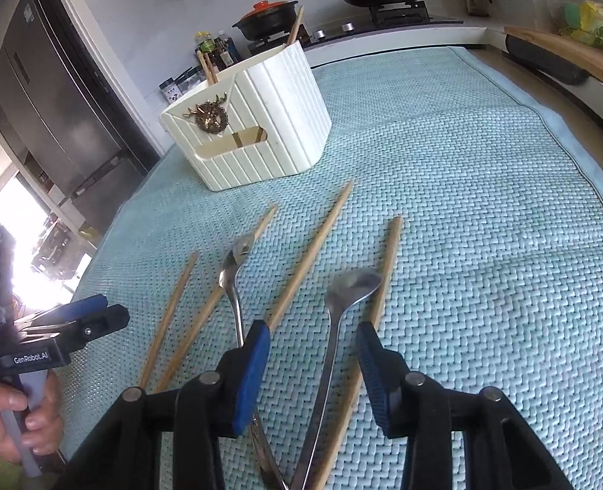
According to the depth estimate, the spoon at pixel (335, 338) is 5.6 in from the camera.
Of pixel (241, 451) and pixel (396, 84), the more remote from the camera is pixel (396, 84).
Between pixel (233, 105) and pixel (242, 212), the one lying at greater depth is pixel (242, 212).
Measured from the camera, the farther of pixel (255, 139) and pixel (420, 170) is pixel (255, 139).
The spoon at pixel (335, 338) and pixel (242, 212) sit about 6.4 in from each other.
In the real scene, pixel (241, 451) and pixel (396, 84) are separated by 18.6 in, point to point.
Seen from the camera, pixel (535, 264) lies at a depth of 4.6 in.
